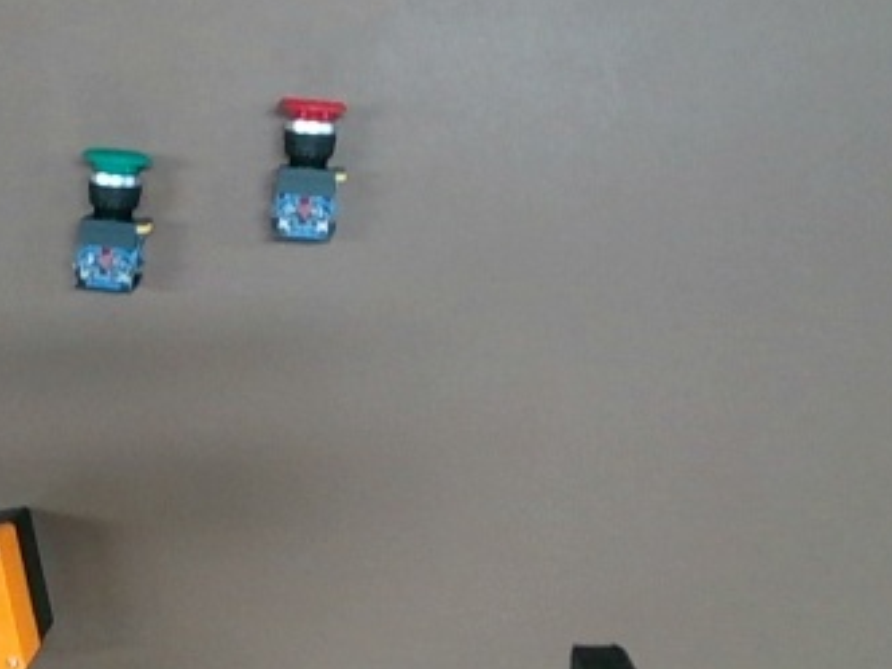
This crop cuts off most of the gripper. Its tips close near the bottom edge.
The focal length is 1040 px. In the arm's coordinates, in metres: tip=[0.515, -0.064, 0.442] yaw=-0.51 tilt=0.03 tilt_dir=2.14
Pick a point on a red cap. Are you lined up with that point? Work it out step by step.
Red cap: at (307, 108)
Where the gripper would land: (327, 311)
Error right in the image ≈ -0.009 m
Error up in the image ≈ 0.116 m
Image right, in the arm's axes = (cos(yaw), sin(yaw)) = (cos(-0.51), sin(-0.51)) = (0.873, -0.488)
Image up, in the arm's axes = (-sin(yaw), cos(yaw)) = (0.488, 0.873)
Move = error right × image right + error up × image up = -0.009 × (0.873, -0.488) + 0.116 × (0.488, 0.873) = (0.049, 0.106) m
Target = tip + move = (0.515, -0.064) + (0.049, 0.106) = (0.564, 0.042) m
Length of the move = √(0.049² + 0.106²) = 0.117 m
Lined up (within 0.02 m)? 0.117 ≥ 0.02, so no
